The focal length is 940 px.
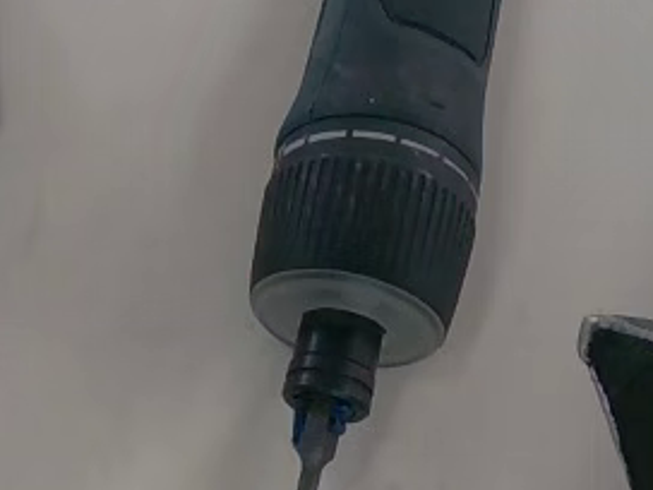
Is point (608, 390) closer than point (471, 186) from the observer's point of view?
Yes

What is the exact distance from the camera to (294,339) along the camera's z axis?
169 millimetres

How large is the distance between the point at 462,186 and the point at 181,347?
5.9 centimetres

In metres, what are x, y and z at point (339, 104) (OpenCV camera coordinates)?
(0.002, -0.025, 0.169)

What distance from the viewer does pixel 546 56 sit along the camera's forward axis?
0.216 meters

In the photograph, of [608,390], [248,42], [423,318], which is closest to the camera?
[608,390]

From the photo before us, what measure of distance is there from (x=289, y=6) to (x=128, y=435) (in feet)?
0.349

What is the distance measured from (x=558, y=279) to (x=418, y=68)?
5.0cm

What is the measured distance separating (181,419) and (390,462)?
3.8 centimetres

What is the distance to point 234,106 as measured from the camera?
0.202 meters

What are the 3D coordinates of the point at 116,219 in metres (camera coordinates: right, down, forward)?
(-0.042, -0.005, 0.186)

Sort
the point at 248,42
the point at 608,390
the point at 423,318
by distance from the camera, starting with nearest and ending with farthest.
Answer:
the point at 608,390 → the point at 423,318 → the point at 248,42

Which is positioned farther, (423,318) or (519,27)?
(519,27)

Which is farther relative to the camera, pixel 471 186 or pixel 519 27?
pixel 519 27

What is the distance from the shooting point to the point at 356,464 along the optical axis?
165mm

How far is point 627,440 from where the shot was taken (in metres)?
0.097

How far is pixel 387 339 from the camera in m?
0.163

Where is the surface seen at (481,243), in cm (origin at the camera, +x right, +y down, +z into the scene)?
(3.0, 0.0, 19.0)

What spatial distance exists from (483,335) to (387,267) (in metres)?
0.033

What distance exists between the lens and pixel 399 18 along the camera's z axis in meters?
0.177

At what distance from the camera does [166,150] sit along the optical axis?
0.642 ft

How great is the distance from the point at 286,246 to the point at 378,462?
0.041 metres

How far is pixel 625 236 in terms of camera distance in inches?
7.64
